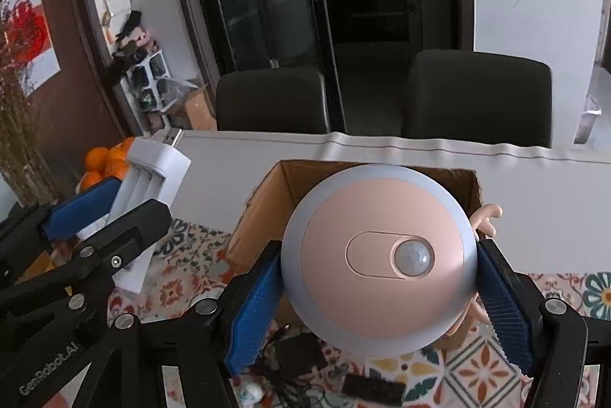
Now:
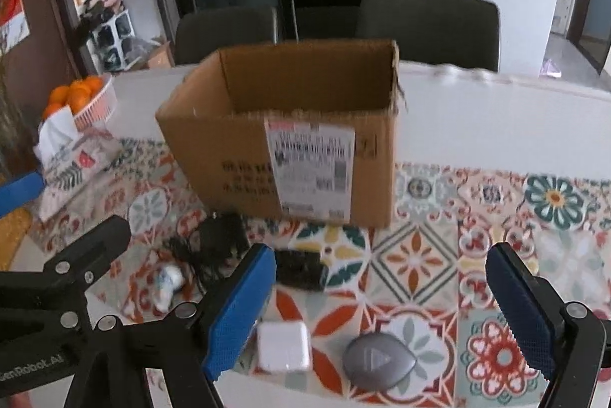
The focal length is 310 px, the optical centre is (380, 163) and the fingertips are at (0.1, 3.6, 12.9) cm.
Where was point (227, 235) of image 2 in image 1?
[309, 358]
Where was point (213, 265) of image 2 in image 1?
[296, 384]
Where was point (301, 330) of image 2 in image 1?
out of view
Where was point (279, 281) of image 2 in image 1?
[360, 396]
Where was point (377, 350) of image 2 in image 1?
out of view
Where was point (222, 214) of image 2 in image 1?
[299, 333]
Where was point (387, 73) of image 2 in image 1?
[465, 200]
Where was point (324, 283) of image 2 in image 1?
[403, 400]
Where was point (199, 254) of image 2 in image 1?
[279, 372]
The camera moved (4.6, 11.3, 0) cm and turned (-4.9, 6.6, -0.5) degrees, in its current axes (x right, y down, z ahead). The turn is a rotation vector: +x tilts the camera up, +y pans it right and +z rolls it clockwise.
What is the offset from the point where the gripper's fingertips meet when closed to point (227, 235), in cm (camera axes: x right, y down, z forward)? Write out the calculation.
Same point in image 1: (309, 358)
Lens distortion: too large to triangulate
Depth by eye ≈ 29.2 cm
Right of the camera ≈ -16.1 cm
Down from the camera ≈ 7.6 cm
Offset = (right, down, depth) - fingertips = (-16.1, 7.6, 29.2) - (0.1, 3.6, 12.9) = (-16.2, 4.0, 16.3) cm
If I closed now, would that point be between the fingertips? no
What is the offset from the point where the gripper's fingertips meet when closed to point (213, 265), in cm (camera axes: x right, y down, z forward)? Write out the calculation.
Same point in image 1: (296, 384)
Lens distortion: too large to triangulate
Depth by eye ≈ 28.2 cm
Right of the camera ≈ -17.7 cm
Down from the camera ≈ 10.8 cm
Offset = (right, down, depth) - fingertips = (-17.7, 10.8, 28.2) - (0.1, 3.6, 12.9) = (-17.8, 7.2, 15.3) cm
If I closed now, would that point be between the fingertips? no
